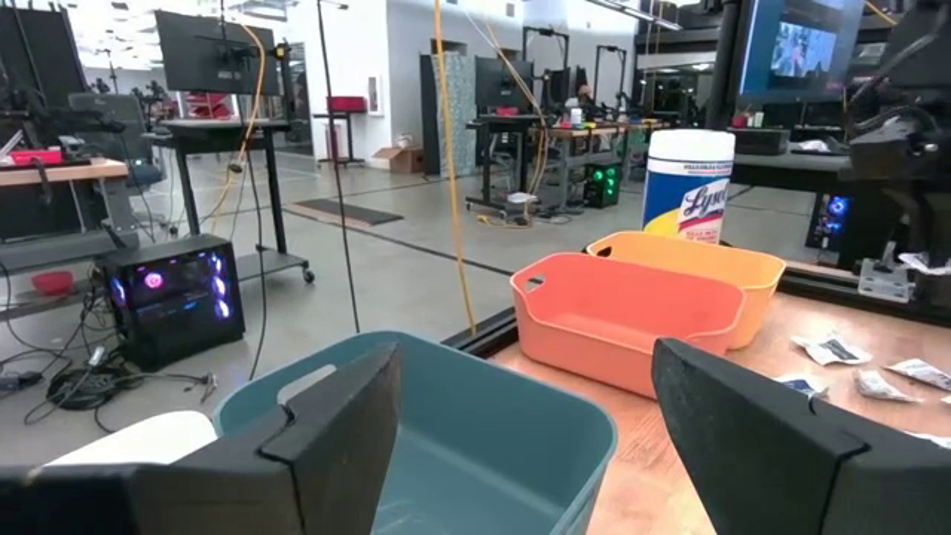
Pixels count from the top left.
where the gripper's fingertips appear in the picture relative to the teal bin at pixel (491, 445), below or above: above
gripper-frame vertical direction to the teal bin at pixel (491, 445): down
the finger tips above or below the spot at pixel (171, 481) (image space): above
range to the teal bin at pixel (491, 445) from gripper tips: 23.7 centimeters
